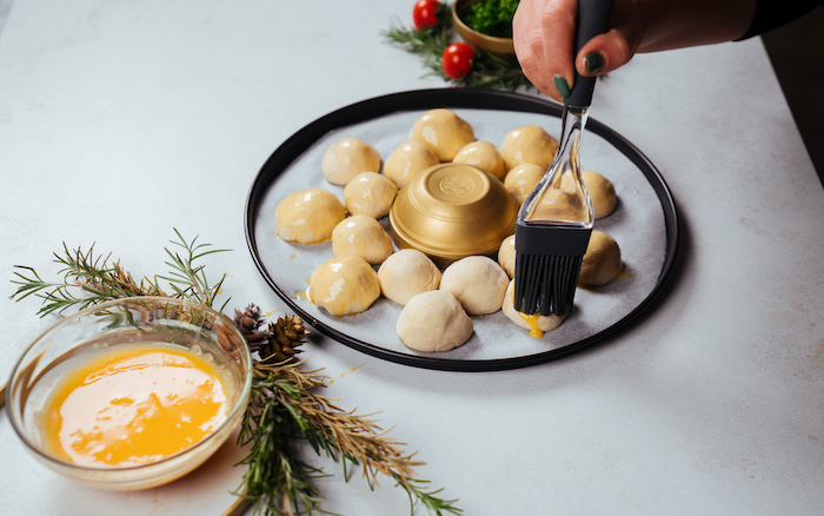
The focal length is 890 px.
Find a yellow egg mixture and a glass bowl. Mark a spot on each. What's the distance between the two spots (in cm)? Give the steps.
Yellow egg mixture: pixel (133, 407), depth ≈ 51.6 cm
Glass bowl: pixel (128, 332), depth ≈ 55.5 cm
Gap across the image ≈ 4.3 cm
Depth gap = 55.5 - 51.6 = 3.9 cm
Distance = sqrt(gap across the image^2 + depth gap^2) = sqrt(4.3^2 + 3.9^2) = 5.8 cm
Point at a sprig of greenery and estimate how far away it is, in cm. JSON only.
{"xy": [114, 280], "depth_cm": 60.0}
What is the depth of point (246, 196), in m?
0.74
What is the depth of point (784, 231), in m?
0.71
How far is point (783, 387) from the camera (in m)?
0.60
